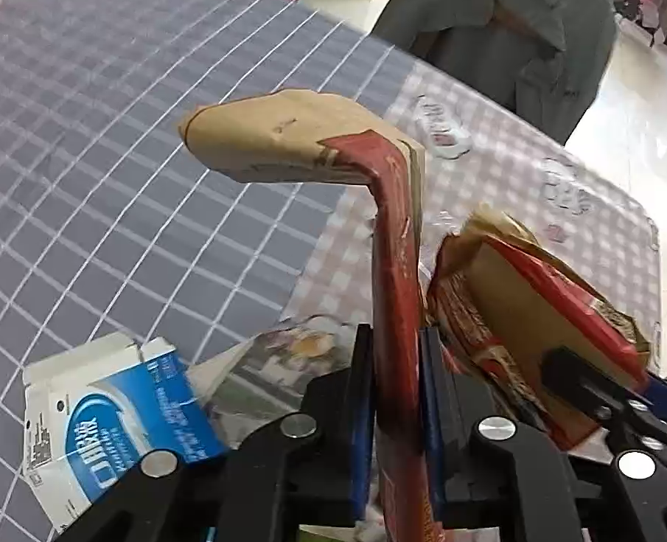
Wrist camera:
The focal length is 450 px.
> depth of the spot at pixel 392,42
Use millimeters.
The distance between the camera and the spot at pixel 392,42 comes out to 989 millimetres.
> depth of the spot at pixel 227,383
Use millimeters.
The distance between the camera and the spot at pixel 227,383 comes out to 246 millimetres.
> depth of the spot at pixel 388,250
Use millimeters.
The distance between the camera and the spot at pixel 388,250 comes out to 83 millimetres.
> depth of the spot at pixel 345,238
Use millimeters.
The distance between the camera and the spot at pixel 345,238 comes out to 364 millimetres.
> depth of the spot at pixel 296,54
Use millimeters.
The distance between the camera and the spot at pixel 296,54 comes out to 472 millimetres.
